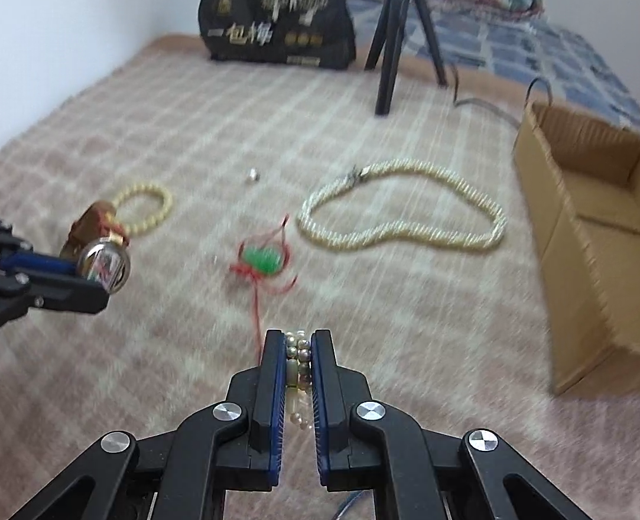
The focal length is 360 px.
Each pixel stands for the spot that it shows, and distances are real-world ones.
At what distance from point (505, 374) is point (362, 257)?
0.388ft

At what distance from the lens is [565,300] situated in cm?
17.8

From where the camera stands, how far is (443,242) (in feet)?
0.805

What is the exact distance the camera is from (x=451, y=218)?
0.263 m

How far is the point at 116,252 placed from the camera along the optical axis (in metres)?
0.167

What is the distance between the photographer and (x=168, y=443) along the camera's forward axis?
67mm

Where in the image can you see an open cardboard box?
(623, 243)

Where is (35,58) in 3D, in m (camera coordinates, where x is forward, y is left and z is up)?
(0.359, 0.427, 0.303)

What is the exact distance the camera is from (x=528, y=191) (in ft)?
0.864

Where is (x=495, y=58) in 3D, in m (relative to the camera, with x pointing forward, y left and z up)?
(0.576, -0.353, 0.389)

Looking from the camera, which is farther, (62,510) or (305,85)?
(305,85)

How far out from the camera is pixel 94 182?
301 millimetres

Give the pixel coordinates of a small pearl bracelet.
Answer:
(298,363)

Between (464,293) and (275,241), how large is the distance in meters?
0.131

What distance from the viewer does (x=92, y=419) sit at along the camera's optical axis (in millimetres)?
165

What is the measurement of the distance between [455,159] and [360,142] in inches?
3.60

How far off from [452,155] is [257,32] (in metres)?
0.332

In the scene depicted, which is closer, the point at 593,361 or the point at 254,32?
the point at 593,361

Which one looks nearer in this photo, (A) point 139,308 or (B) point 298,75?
(A) point 139,308
